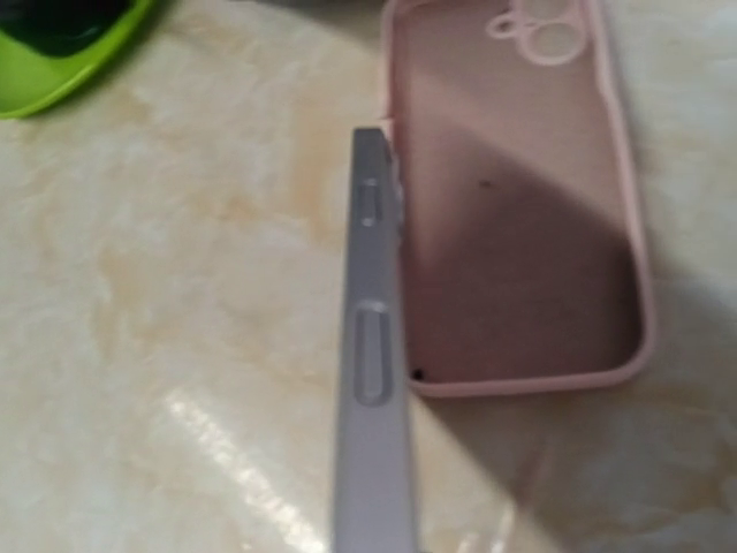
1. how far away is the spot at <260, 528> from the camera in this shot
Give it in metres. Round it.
Around 0.18 metres.
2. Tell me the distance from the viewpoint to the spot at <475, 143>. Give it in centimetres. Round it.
19 centimetres, roughly.
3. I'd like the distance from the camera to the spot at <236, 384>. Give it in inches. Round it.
Its depth is about 8 inches.
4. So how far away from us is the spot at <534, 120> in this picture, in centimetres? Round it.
Somewhere near 19 centimetres.
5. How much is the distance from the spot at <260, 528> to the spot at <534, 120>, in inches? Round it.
Around 6 inches, point to point.
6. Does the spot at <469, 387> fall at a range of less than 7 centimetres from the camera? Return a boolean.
false
